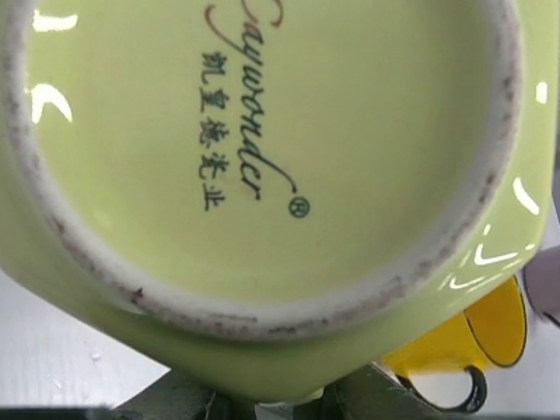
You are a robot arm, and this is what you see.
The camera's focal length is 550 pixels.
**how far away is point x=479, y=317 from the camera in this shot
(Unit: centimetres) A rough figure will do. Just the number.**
40

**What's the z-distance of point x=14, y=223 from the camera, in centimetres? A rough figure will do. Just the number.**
7

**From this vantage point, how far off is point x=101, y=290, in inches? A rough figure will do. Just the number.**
3

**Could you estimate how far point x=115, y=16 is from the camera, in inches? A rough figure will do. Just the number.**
3

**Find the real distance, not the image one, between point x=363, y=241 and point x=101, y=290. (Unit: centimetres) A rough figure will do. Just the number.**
3

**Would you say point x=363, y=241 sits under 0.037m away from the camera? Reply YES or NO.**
NO.

